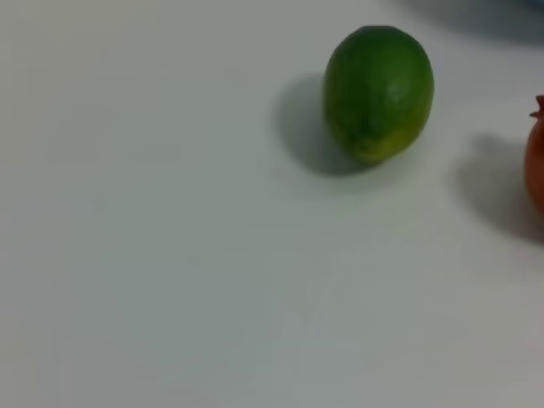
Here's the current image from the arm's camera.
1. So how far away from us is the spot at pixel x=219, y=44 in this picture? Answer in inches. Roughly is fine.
About 22 inches
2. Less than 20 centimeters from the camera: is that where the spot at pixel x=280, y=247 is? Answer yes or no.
No
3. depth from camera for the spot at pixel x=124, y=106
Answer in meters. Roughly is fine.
About 0.52 meters
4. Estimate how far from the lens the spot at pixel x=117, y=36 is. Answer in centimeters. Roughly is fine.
About 57 centimeters
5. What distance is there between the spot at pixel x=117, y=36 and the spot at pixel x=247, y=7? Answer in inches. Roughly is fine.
About 4 inches
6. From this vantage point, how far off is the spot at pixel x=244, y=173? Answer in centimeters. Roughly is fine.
About 48 centimeters
